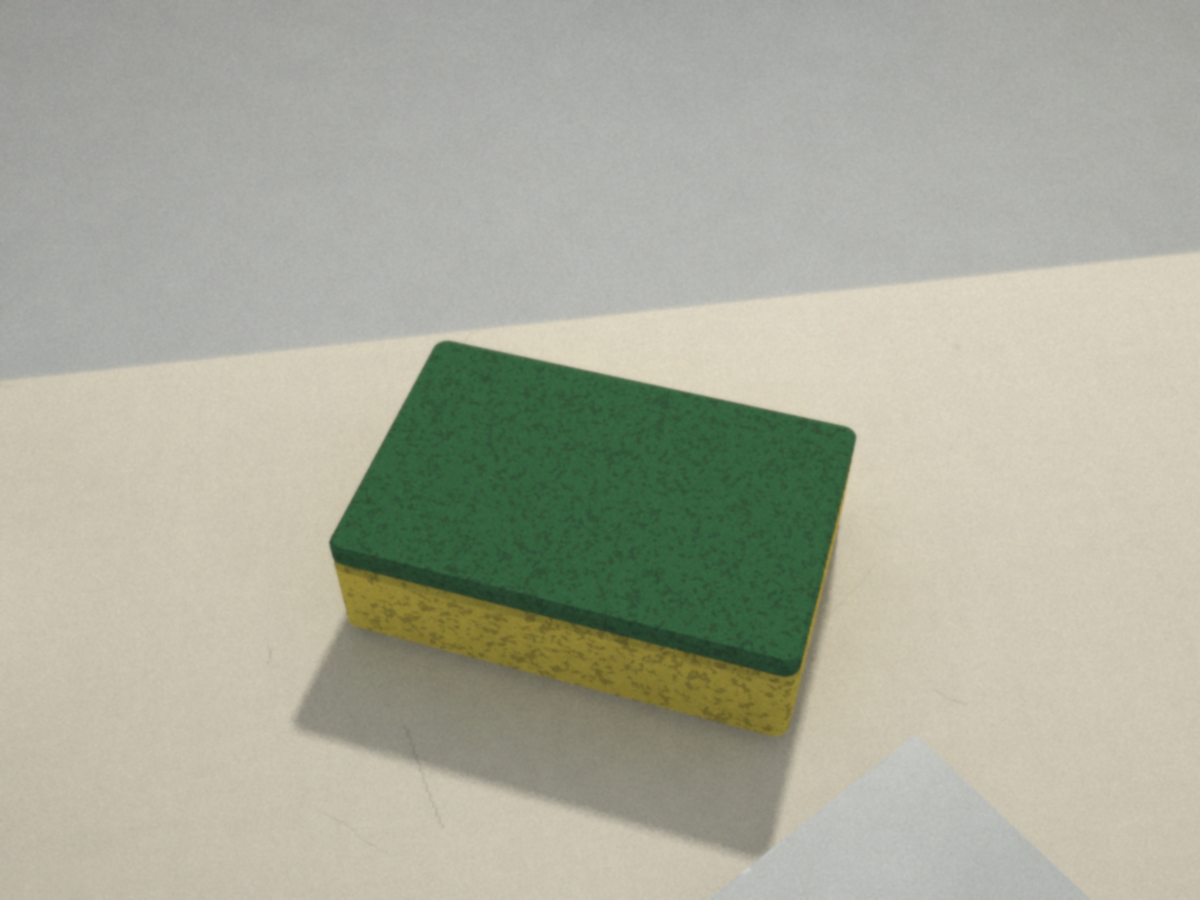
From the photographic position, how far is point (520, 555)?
29.9cm

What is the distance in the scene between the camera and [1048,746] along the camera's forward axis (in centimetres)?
30.3

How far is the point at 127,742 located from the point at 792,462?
16.0 centimetres

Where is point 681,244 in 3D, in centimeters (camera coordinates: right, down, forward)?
(8.4, -21.1, 142.5)

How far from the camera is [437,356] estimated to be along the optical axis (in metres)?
0.34

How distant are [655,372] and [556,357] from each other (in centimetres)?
2.8

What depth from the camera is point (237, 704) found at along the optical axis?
0.31 meters

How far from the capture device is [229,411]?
37.0 cm

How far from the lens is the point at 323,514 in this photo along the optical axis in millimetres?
347

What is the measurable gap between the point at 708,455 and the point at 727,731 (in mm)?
62

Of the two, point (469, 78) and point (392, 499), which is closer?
point (392, 499)

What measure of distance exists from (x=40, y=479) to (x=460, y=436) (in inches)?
4.57

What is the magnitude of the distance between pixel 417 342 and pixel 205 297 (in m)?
1.06

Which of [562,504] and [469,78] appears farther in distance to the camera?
[469,78]

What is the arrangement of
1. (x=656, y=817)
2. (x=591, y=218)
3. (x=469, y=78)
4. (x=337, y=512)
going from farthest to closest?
1. (x=469, y=78)
2. (x=591, y=218)
3. (x=337, y=512)
4. (x=656, y=817)

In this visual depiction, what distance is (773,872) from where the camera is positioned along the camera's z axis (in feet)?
0.90

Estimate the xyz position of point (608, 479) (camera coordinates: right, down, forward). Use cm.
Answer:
(0.2, 0.7, 31.3)

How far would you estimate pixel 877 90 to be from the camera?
1.60m

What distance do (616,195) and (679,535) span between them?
3.971ft

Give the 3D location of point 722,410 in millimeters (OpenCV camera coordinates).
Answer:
(29, -9, 326)

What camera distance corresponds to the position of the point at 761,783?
0.978 ft

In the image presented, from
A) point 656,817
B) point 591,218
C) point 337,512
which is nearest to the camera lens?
point 656,817
